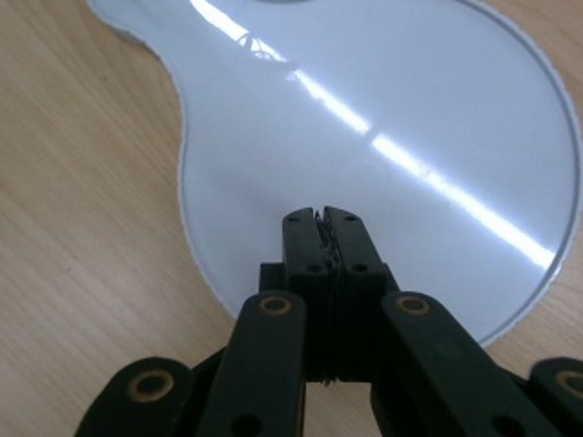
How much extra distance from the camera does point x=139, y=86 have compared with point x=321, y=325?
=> The range offset of point x=139, y=86 beyond point x=321, y=325 is 4.4 inches.
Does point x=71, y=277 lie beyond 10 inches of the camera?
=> Nope.
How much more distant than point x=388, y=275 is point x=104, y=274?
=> The distance from the camera to point x=104, y=274 minus the distance to point x=388, y=275 comes out to 4.6 inches.
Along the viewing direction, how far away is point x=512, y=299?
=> The distance from the camera to point x=512, y=299 is 6.4 inches.
